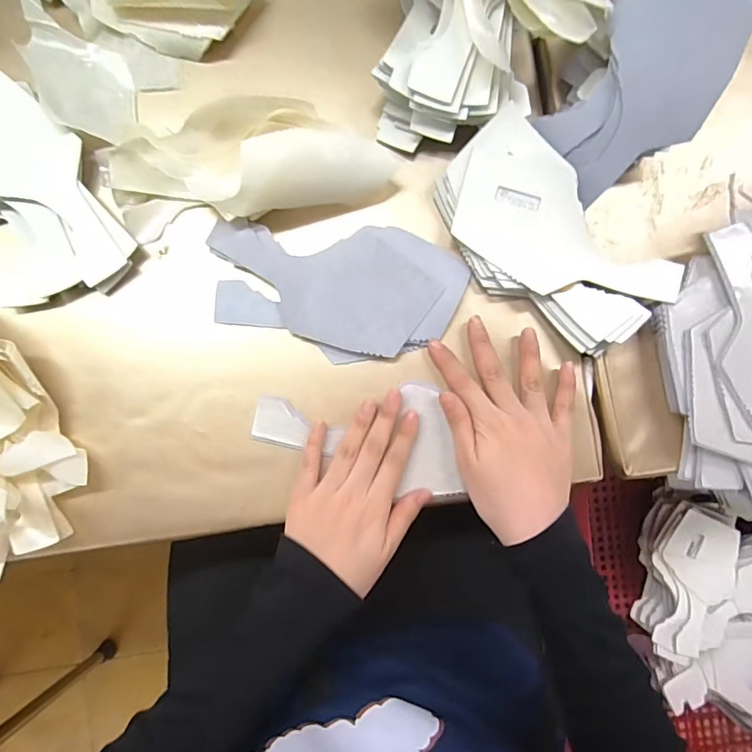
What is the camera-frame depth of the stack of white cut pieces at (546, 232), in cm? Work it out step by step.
Edge pixels: (457, 153), (638, 329)
True size across the view ≈ 19.8 cm
Apparent size = sqrt((638 - 457)^2 + (329 - 153)^2) = 252 px
Focal length ≈ 480 px
Distance = focal length * true size / apparent size = 480 * 19.8 / 252 = 37.7 cm
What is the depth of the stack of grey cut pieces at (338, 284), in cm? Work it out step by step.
Edge pixels: (216, 290), (461, 300)
True size across the view ≈ 19.2 cm
Apparent size = sqrt((461 - 216)^2 + (300 - 290)^2) = 245 px
Distance = focal length * true size / apparent size = 480 * 19.2 / 245 = 37.6 cm
